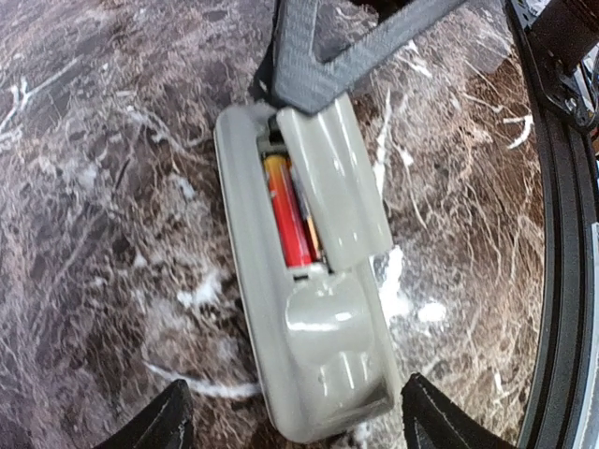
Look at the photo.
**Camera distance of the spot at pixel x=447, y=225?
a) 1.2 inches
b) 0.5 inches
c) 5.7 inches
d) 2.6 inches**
c

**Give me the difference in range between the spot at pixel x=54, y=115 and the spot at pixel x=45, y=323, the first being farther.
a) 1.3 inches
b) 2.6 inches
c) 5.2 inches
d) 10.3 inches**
a

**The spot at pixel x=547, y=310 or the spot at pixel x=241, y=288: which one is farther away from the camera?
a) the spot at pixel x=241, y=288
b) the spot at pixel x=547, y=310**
b

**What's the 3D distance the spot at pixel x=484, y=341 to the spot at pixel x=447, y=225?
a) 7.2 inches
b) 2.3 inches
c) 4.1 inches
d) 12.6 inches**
b

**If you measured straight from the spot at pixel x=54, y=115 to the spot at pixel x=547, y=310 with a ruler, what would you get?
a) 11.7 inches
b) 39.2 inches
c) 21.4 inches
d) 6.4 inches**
a

